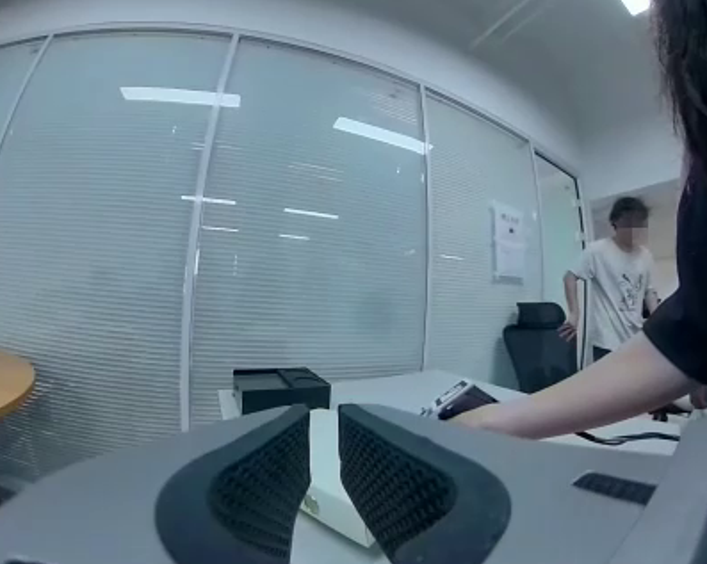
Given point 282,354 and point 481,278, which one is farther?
point 481,278

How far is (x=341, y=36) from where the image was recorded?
1156 millimetres

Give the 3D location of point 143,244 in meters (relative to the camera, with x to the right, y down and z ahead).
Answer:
(-0.763, -0.137, 0.802)

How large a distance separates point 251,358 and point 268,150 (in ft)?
2.763

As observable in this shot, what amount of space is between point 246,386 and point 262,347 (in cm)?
36.0

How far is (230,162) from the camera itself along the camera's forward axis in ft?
3.070

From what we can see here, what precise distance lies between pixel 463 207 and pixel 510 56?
176.9cm

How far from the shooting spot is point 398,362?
47.56 inches

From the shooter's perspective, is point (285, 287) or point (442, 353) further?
point (442, 353)

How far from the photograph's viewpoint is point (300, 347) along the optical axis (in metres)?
1.032

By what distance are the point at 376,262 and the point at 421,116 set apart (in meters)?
0.869

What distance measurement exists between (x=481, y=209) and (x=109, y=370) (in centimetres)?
193.5

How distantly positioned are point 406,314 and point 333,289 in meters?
0.372

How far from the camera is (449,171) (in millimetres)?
1373

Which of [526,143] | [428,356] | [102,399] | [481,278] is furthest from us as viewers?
[526,143]

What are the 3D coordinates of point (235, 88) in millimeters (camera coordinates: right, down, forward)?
(-488, -850, 939)

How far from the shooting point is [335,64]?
113.0cm

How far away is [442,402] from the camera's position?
1.077ft

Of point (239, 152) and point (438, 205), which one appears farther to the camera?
point (438, 205)

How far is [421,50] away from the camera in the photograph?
4.509 feet

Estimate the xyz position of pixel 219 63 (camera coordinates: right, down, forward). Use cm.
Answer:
(-57.2, -99.6, 91.0)

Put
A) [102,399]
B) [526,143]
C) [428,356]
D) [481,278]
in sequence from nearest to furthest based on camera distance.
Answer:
[102,399]
[428,356]
[481,278]
[526,143]

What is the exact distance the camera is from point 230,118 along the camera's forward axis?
3.061 feet
